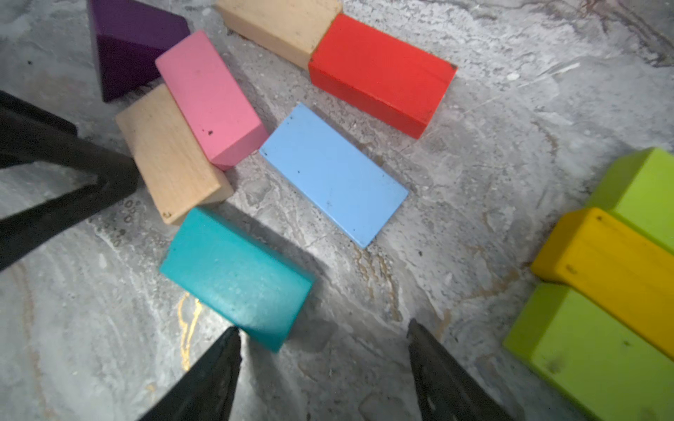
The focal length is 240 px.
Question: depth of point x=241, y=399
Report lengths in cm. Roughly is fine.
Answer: It's about 10 cm away.

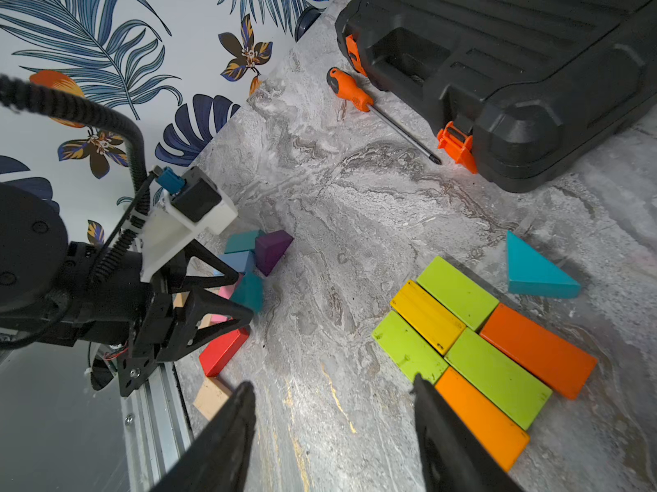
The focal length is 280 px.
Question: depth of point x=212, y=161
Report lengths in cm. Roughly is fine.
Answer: It's about 56 cm away.

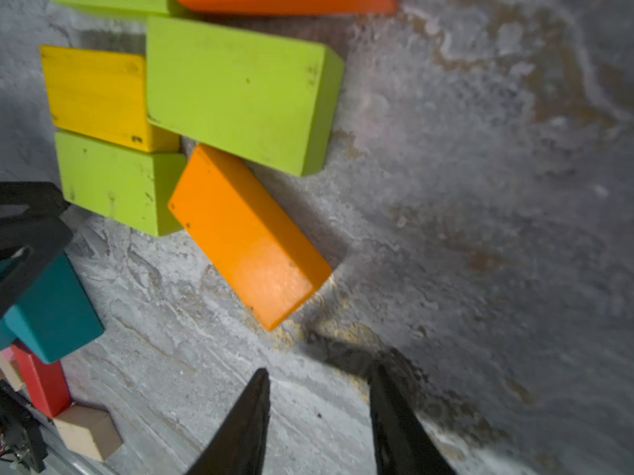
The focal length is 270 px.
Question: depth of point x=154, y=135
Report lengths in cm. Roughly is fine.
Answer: It's about 9 cm away.

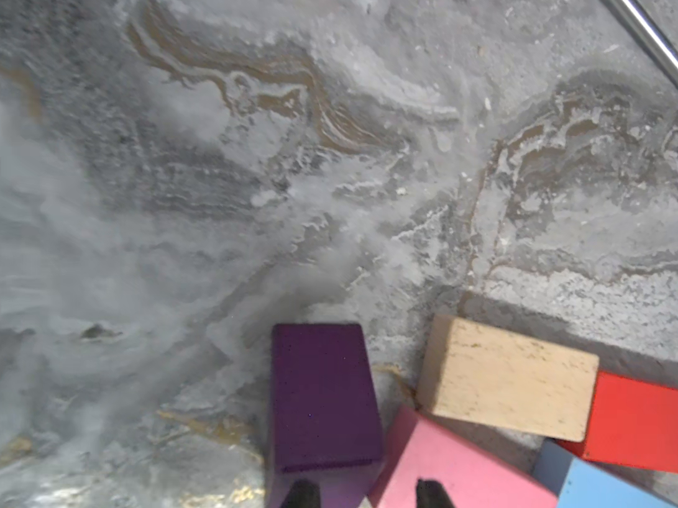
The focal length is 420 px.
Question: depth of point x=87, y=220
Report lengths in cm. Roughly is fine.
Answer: It's about 12 cm away.

